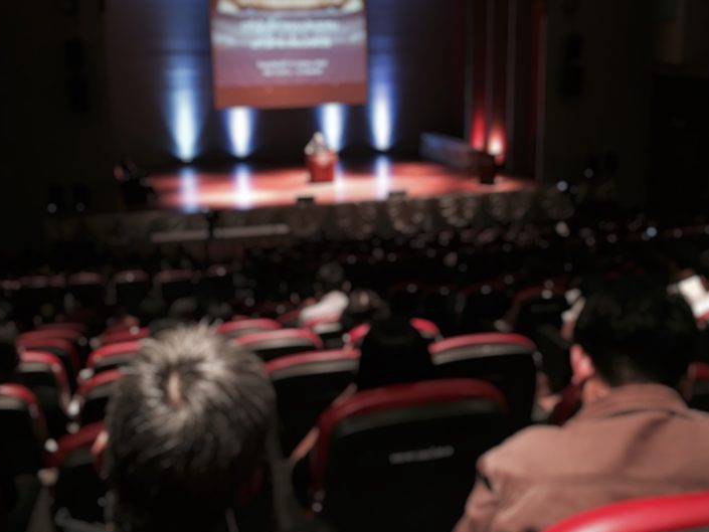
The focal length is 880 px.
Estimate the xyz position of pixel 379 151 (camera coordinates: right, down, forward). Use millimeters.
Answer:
(613, -2779, 21398)

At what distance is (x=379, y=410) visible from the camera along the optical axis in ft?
7.61

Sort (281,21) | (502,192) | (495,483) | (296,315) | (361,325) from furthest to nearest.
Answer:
(281,21)
(502,192)
(296,315)
(361,325)
(495,483)

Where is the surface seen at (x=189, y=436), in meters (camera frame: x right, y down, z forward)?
(-0.24, 0.25, 1.30)

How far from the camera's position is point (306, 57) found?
741 inches

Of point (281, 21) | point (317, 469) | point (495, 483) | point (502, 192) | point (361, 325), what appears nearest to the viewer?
point (495, 483)

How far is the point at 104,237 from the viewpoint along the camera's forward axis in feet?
46.9

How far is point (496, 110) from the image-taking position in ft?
59.3

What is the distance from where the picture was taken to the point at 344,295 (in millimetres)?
6317

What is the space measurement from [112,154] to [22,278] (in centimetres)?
569

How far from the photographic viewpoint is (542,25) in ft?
53.1

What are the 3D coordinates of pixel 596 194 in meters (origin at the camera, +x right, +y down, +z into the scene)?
(4.46, -1.32, 16.05)

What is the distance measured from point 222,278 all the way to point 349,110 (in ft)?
40.3

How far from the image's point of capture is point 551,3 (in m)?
16.0

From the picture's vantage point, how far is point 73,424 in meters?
4.04

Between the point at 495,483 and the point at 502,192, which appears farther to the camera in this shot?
the point at 502,192

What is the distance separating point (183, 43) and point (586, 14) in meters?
8.67

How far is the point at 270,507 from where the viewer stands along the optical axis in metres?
2.95

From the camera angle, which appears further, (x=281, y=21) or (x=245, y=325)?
(x=281, y=21)

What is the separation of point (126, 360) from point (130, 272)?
586cm

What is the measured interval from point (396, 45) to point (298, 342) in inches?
694

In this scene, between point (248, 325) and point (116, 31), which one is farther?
point (116, 31)

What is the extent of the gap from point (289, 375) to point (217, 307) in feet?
11.7
